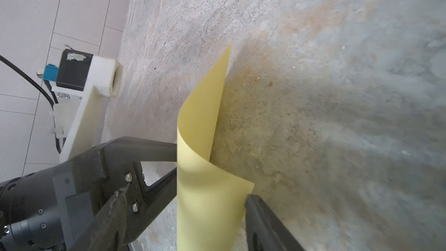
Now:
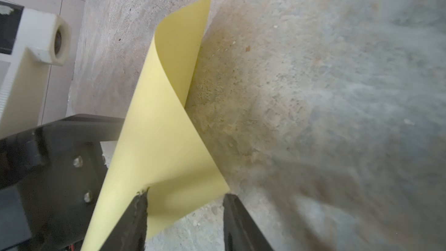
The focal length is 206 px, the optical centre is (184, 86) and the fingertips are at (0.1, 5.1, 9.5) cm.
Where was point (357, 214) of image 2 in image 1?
[367, 230]
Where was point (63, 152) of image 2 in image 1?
[118, 169]
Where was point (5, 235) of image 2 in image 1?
[78, 230]
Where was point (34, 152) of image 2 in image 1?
[99, 167]
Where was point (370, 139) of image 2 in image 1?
[375, 166]
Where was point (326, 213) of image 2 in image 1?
[341, 229]
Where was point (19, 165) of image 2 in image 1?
[89, 177]
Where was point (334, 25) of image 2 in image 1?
[342, 69]
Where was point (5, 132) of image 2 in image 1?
[76, 150]
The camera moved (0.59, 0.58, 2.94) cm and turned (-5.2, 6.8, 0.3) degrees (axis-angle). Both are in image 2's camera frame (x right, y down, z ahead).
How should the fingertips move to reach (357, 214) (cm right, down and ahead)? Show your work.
Same point in image 1: (367, 230)
Lens distortion: small
With the camera's turn undone = (367, 230) rotated by (5.2, -6.8, -0.3) degrees = (320, 192)
Disparity in x = 320 - 357 = -37 px
Pixels from centre = 320 - 184 = 136 px
Depth = (focal length * move right - pixels from centre * move ahead) / disparity = (206 * 0.59 - 136 * 2.94) / (-37) = (121.54 - 399.84) / (-37) = -278.3 / (-37) = 7.5 cm
Right of the camera ~ 6.4 cm
Down from the camera ~ 4.4 cm
Offset = (right, down, depth) - fingertips = (6.4, 4.4, 7.5) - (0.1, 5.1, 9.5) = (6.3, -0.7, -2.0) cm
Is that point where the fingertips would close? no
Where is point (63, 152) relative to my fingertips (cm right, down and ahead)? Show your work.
Same point in image 1: (118, 169)
Lens distortion: small
With the camera's turn undone = (118, 169) rotated by (5.2, -6.8, -0.3) degrees = (93, 152)
Disparity in x = 93 - 63 = 30 px
Pixels from centre = 93 - 184 = -91 px
Depth = (focal length * move right - pixels from centre * move ahead) / disparity = (206 * 0.59 - (-91) * 2.94) / 30 = (121.54 - (-267.54)) / 30 = 389.08 / 30 = 13.0 cm
Right of the camera ~ -7.6 cm
Down from the camera ~ 3.9 cm
Offset = (right, down, depth) - fingertips = (-7.6, 3.9, 13.0) - (0.1, 5.1, 9.5) = (-7.7, -1.2, 3.5) cm
Is that point where the fingertips would close? no
